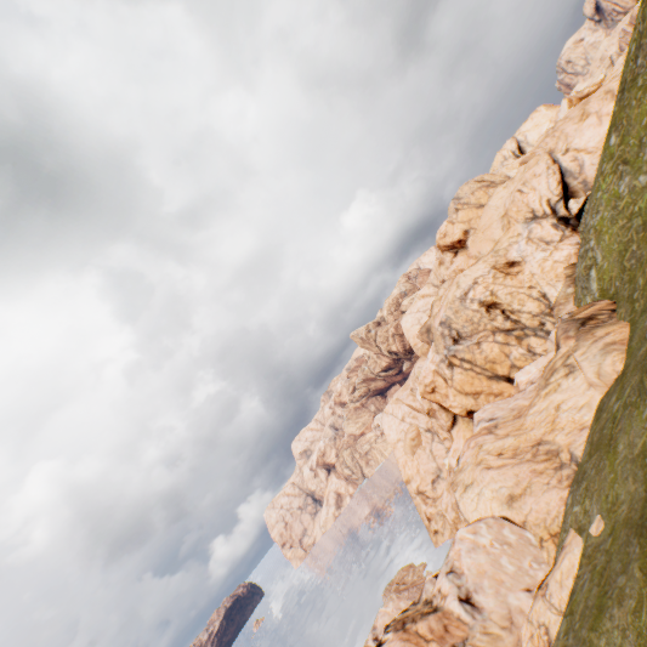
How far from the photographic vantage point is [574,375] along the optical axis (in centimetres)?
2954

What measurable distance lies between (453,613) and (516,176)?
52.6m

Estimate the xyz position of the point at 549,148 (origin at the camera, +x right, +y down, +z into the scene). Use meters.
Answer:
(28.06, -21.82, 48.04)

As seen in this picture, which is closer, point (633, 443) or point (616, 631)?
point (616, 631)

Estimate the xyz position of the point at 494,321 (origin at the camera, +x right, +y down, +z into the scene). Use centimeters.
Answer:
(2120, -53, 4893)

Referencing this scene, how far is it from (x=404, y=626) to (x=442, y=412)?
138ft

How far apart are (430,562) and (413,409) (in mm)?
24220

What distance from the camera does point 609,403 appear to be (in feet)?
75.3

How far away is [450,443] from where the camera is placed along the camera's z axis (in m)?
62.8

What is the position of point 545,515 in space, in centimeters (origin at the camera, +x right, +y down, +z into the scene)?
(1304, 1108, 2412)

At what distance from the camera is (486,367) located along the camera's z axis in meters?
50.3

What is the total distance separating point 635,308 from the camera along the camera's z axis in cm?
2711

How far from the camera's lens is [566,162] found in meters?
46.8

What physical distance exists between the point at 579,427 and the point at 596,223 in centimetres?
2047

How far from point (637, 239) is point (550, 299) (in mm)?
17841

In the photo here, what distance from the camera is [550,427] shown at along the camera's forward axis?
1112 inches

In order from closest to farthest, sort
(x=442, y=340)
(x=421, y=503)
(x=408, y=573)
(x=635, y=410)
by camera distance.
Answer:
(x=635, y=410), (x=442, y=340), (x=408, y=573), (x=421, y=503)

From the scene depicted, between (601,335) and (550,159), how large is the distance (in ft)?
99.8

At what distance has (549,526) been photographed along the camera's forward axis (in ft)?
77.0

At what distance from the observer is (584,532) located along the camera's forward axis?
1925cm

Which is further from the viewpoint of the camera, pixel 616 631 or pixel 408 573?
pixel 408 573

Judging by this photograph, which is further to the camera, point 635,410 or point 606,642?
point 635,410

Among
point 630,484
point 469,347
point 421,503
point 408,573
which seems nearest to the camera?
point 630,484
